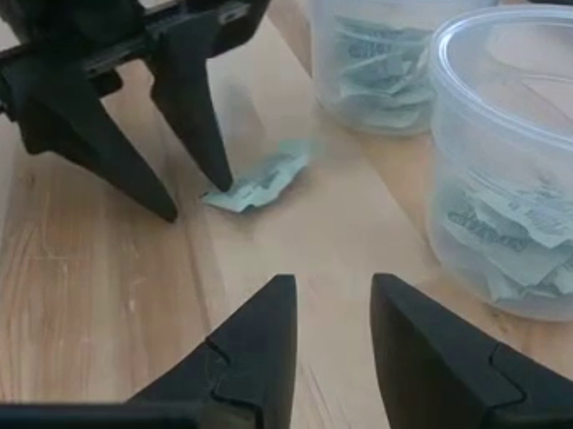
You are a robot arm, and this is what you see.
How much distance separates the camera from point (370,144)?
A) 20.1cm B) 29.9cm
B) 29.9cm
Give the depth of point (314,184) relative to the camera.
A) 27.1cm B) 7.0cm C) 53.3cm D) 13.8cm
A) 27.1cm
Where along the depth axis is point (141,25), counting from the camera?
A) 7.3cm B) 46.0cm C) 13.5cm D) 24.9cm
D) 24.9cm
